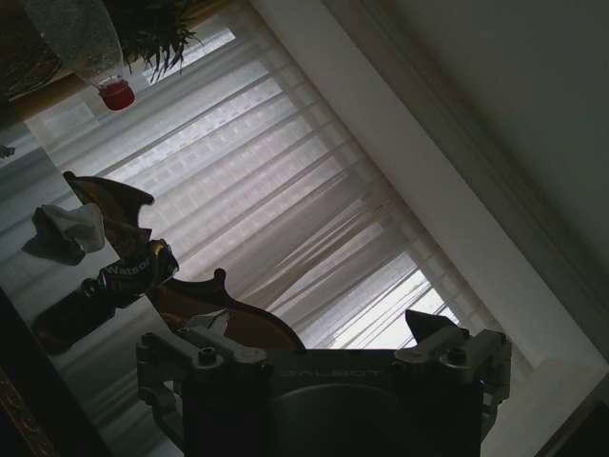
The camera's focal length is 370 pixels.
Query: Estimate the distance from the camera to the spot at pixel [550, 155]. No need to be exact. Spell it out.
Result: one hundred seventy centimetres
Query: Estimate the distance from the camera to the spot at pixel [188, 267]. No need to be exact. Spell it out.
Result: two hundred forty-seven centimetres
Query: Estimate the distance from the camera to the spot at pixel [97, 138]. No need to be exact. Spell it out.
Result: two hundred fifty-four centimetres
